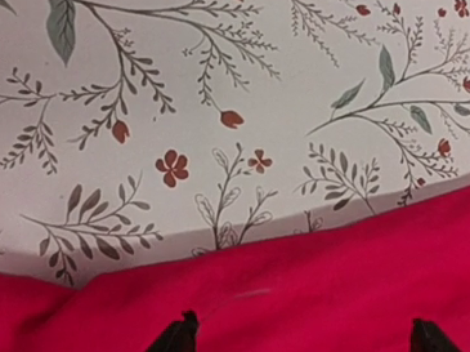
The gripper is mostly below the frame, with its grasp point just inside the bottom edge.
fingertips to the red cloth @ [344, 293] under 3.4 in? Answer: no
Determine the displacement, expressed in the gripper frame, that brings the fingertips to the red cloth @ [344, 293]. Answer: right by 0.8 in, then down by 3.4 in, then forward by 3.6 in
